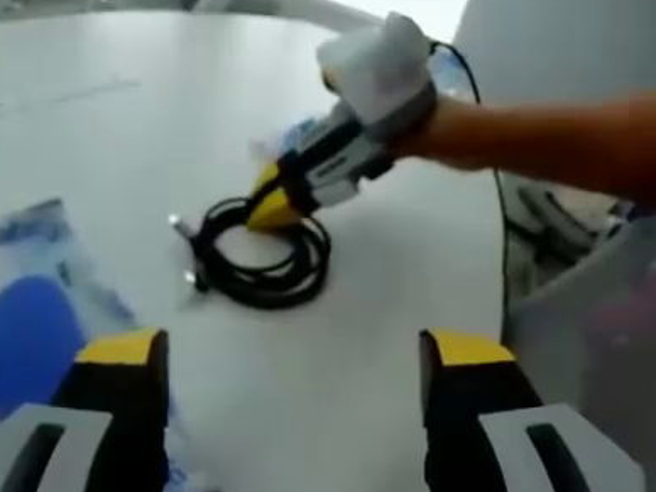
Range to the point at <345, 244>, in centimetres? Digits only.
33.3
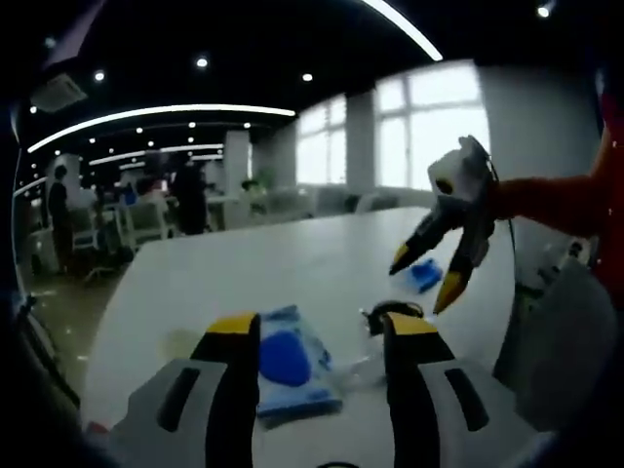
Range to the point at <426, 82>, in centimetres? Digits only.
201.8
